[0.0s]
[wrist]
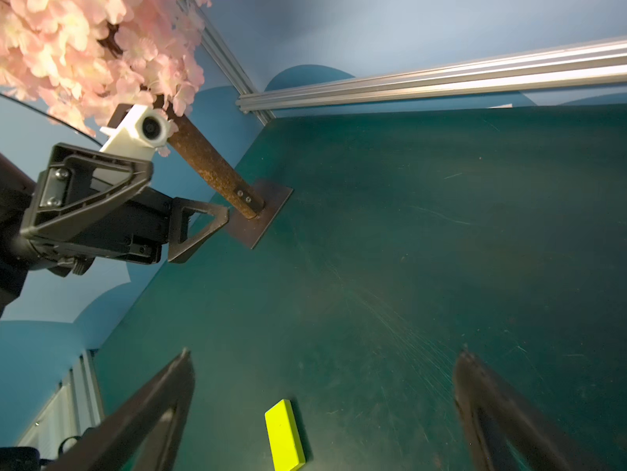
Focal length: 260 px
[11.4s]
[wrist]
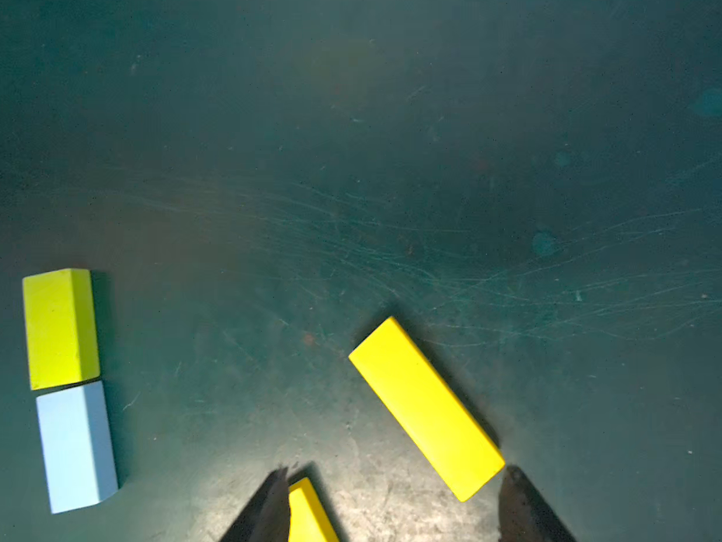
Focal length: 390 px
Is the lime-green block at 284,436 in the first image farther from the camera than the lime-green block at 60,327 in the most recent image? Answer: Yes
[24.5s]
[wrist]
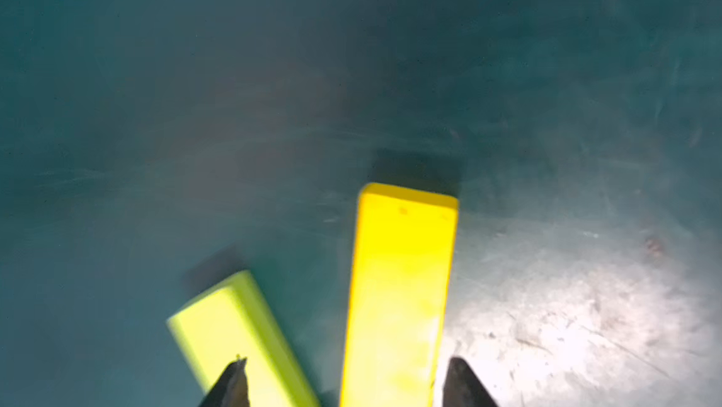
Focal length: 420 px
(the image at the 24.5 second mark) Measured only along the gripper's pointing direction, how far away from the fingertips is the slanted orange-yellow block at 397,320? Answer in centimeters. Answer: 3.8 cm
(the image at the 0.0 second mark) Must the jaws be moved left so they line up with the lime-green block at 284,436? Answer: Yes
